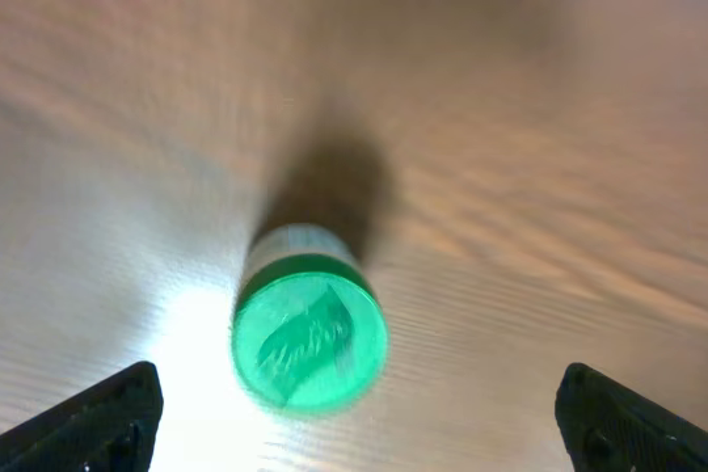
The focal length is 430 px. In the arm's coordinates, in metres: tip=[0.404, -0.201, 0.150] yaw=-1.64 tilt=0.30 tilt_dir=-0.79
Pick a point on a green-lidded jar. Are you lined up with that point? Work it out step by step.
Green-lidded jar: at (308, 327)
Where the gripper would land: (315, 284)
Offset right in the image ≈ -0.003 m
Offset up in the image ≈ -0.016 m
Image right, in the arm's axes = (cos(yaw), sin(yaw)) = (cos(-1.64), sin(-1.64)) = (-0.069, -0.998)
Image up, in the arm's axes = (-sin(yaw), cos(yaw)) = (0.998, -0.069)
Move = offset right · image right + offset up · image up = -0.003 · (-0.069, -0.998) + (-0.016) · (0.998, -0.069) = (-0.016, 0.004) m
Goal = tip + move = (0.404, -0.201) + (-0.016, 0.004) = (0.388, -0.197) m
Distance to move = √((-0.016)² + 0.004²) = 0.016 m
Lined up (within 0.02 m)? 0.016 < 0.02, so yes
